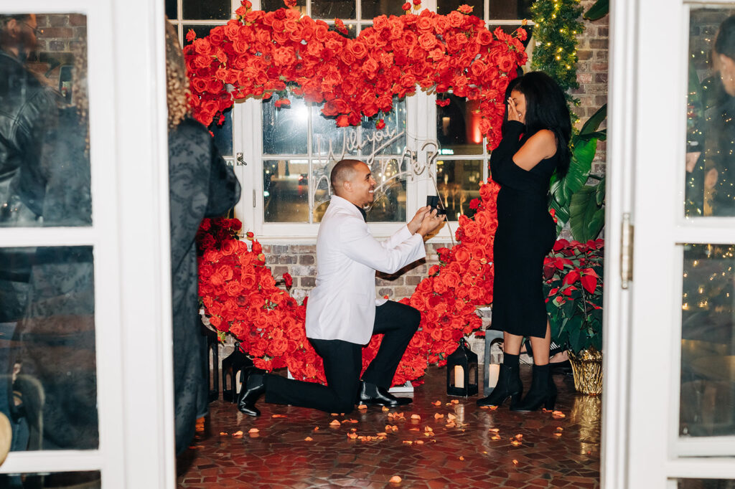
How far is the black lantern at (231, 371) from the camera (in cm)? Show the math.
Edge pixels: (246, 354), (223, 399)
Actual span ~ 29.3 cm
Span in pixels = sqrt((246 - 223)**2 + (399 - 354)**2) = 51 px
Focal length ~ 690 px
Depth = focal length * actual span / span in pixels = 690 * 29.3 / 51 = 396.4 cm
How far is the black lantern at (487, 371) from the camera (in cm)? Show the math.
Edge pixels: (492, 329), (486, 396)
Actual span ~ 39.4 cm
Span in pixels = sqrt((492 - 486)**2 + (396 - 329)**2) = 67 px
Depth = focal length * actual span / span in pixels = 690 * 39.4 / 67 = 405.8 cm
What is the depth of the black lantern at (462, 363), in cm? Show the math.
Edge pixels: (463, 337), (463, 396)
Actual span ~ 34.7 cm
Span in pixels = 396 - 337 = 59 px
Depth = focal length * actual span / span in pixels = 690 * 34.7 / 59 = 405.8 cm
